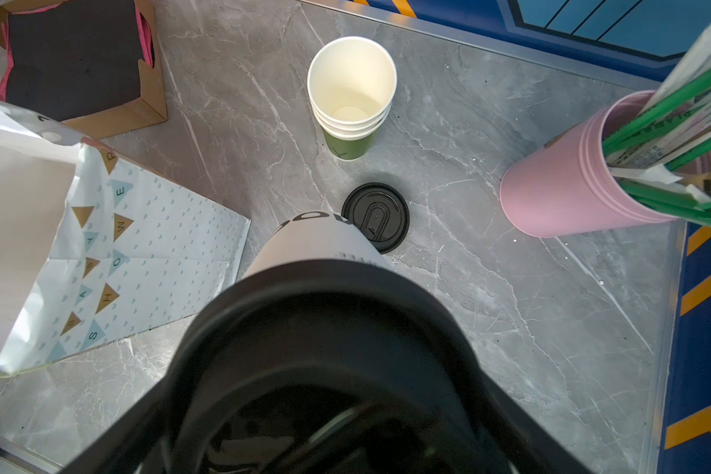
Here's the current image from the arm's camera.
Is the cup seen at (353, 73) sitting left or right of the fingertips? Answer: Should be right.
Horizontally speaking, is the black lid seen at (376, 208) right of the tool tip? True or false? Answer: true
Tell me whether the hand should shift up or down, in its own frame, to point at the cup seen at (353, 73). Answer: For pointing at the cup seen at (353, 73), the required vertical shift in the end effector's frame is up.
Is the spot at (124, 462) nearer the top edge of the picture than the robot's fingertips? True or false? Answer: False.
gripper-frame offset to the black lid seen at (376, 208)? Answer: Move the gripper 6.1 cm to the right, 6.9 cm down and 26.8 cm forward.
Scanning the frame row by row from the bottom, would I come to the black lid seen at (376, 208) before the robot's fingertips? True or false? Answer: False.
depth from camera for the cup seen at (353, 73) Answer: It's roughly 30.4 cm from the lens.
